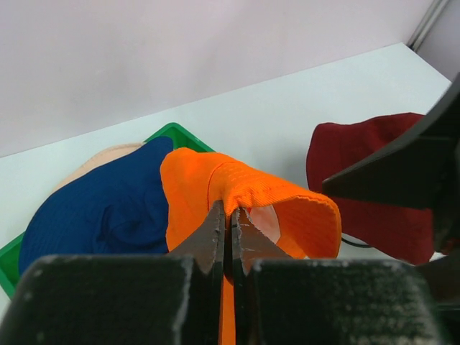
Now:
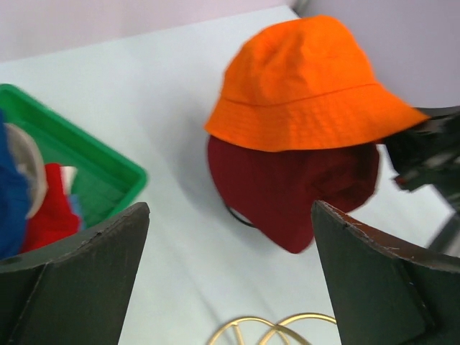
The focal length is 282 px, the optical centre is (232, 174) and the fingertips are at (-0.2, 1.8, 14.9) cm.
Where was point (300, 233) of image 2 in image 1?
[419, 245]
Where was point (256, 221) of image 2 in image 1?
[371, 239]
